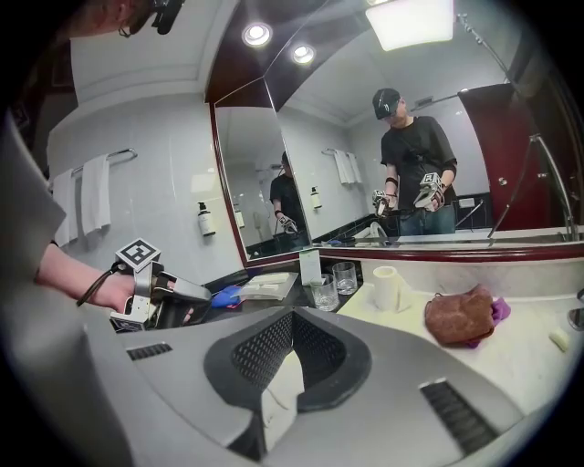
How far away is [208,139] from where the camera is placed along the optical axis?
619 millimetres

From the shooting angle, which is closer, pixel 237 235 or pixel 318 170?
pixel 237 235

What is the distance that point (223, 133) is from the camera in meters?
0.669

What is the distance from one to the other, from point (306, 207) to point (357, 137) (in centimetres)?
140.1

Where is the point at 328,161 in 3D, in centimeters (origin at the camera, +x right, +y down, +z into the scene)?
(35.1, -73.7, 124.3)

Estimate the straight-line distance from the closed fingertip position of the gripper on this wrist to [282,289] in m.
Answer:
0.435

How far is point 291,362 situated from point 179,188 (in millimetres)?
817

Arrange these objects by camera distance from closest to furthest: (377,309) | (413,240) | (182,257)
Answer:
(377,309) → (182,257) → (413,240)

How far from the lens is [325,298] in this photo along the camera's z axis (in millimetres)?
379

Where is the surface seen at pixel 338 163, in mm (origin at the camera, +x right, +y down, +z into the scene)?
(467, -745, 1278)

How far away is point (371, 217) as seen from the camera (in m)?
1.683

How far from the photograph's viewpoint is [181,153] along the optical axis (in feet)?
1.760

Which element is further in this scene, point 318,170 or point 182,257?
point 318,170

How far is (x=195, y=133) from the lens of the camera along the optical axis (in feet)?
1.878

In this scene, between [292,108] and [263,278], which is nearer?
[263,278]

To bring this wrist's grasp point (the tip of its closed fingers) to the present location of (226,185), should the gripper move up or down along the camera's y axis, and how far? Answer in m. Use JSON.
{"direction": "up", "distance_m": 0.326}

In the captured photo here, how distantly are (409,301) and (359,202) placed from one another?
150.4 centimetres

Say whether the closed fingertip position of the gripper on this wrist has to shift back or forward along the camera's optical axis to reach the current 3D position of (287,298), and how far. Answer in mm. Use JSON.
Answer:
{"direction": "forward", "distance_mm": 397}

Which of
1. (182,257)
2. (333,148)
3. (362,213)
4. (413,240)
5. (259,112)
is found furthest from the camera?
(362,213)

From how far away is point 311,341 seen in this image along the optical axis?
0.082 metres

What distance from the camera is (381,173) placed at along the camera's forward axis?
4.680 ft

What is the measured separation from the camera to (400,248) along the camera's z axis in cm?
34.1

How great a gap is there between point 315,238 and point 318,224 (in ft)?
0.392

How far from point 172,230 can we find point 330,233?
3.666 ft

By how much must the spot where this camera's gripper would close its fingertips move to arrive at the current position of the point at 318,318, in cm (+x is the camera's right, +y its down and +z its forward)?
(2.5, 0.7, -1.7)

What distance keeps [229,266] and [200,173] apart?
0.519 metres

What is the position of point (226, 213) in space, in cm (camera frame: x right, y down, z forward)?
(-35.7, -11.8, 68.3)
